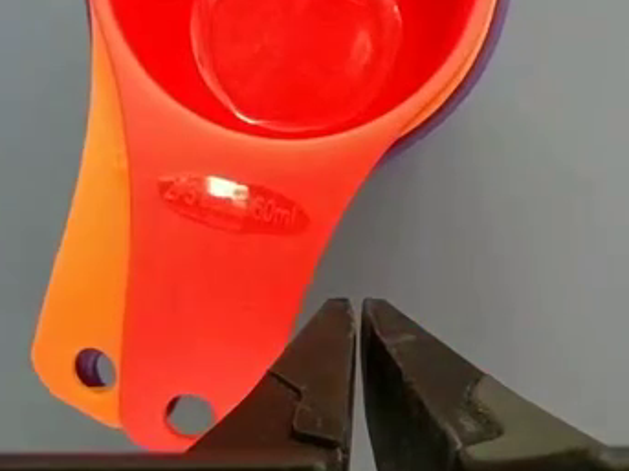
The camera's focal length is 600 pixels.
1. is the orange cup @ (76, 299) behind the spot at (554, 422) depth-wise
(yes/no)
Yes.
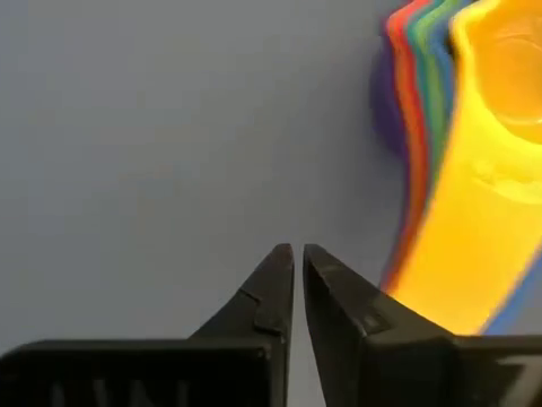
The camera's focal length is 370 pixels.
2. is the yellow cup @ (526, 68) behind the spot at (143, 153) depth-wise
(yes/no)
No.
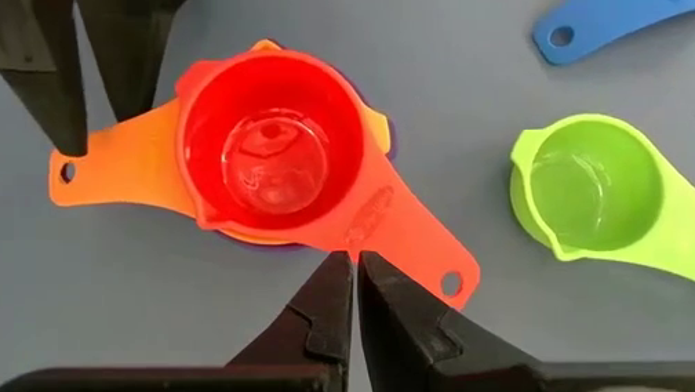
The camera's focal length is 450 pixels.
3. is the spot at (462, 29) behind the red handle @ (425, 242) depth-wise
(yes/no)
Yes.
